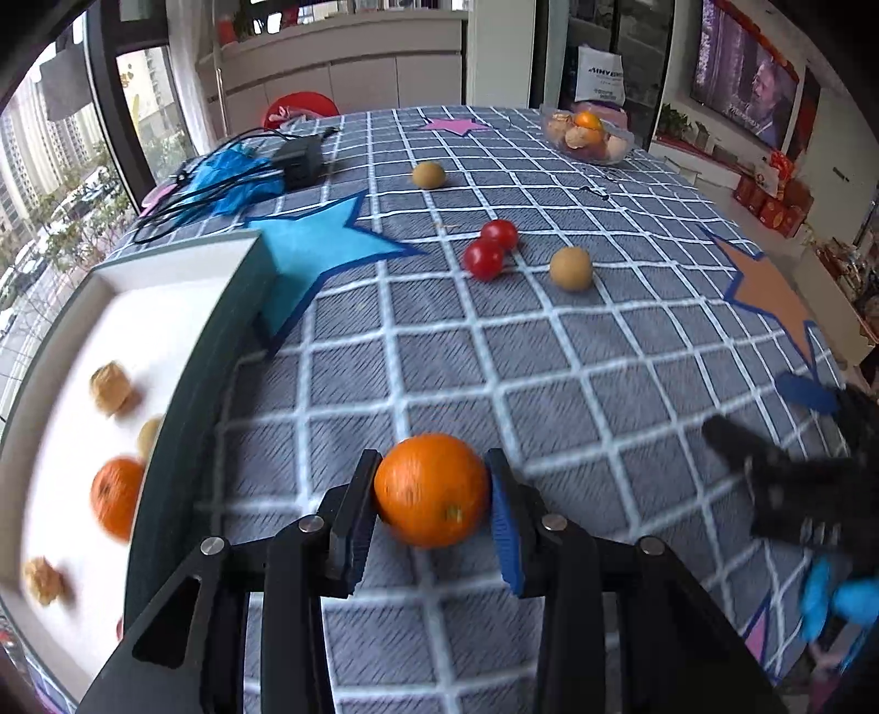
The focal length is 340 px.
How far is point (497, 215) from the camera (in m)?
0.225
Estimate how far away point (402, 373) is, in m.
0.150
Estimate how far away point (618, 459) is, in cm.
12.4
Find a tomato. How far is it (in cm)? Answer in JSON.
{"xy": [483, 256], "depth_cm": 17.4}
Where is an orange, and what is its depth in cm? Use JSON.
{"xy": [432, 481], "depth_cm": 9.1}
